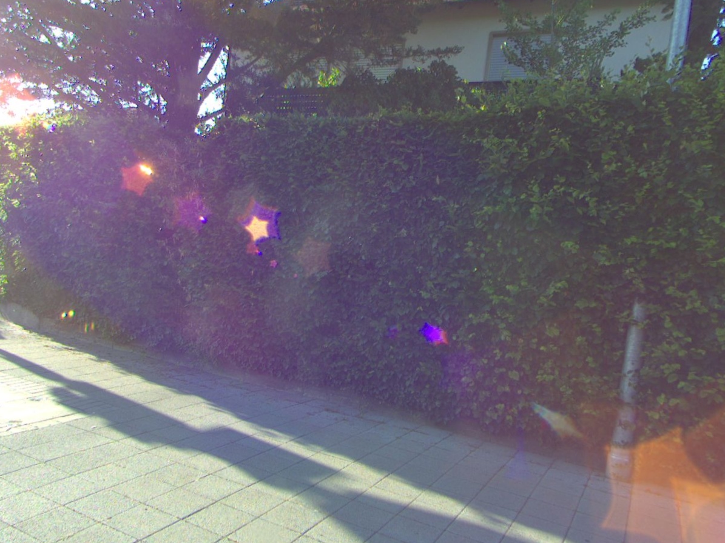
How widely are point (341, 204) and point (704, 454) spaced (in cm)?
366

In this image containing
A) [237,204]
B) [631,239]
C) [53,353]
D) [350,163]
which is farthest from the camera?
[53,353]

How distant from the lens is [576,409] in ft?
16.4

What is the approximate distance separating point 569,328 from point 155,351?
487 cm

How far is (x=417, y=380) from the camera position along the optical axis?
5726 millimetres

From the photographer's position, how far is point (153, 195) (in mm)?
7003

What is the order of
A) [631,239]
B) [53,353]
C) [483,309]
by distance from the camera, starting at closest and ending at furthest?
1. [631,239]
2. [483,309]
3. [53,353]

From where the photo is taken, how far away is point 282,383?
21.2 feet

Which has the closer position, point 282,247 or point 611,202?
point 611,202

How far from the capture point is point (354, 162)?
5.94 m

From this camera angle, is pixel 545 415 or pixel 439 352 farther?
pixel 439 352

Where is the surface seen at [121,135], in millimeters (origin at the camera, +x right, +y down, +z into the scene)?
(-2935, -1596, 7133)

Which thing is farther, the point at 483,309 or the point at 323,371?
the point at 323,371

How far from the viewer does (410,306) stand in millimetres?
5726

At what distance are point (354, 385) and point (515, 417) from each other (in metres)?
1.62

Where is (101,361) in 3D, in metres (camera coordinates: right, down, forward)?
(-3.05, 1.01, 6.73)

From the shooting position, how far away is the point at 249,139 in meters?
6.50

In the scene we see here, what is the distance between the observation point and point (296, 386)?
642 cm

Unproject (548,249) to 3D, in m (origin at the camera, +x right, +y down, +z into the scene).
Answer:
(1.55, -0.18, 5.17)

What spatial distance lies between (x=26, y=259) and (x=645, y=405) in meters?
7.67

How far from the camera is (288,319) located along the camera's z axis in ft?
20.7

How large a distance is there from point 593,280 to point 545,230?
0.54 meters

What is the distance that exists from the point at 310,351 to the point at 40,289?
4.45 meters
